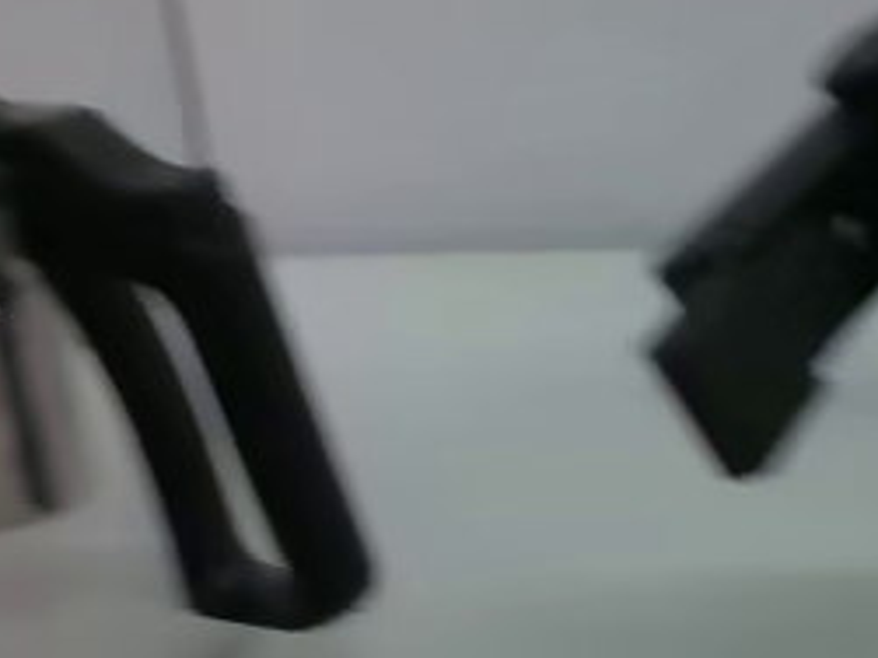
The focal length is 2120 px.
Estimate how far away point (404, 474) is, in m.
0.59
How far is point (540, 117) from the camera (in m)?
0.81
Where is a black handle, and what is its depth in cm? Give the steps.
Position in the image: (120, 222)
Edge pixels: (79, 111), (316, 626)
Size in pixels = √((316 - 79)² + (626 - 111)²) = 567 px
Real size ≈ 11.0 cm
Depth = focal length × real size / size in pixels = 2120 × 11.0 / 567 = 41.1 cm
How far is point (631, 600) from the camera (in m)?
0.48
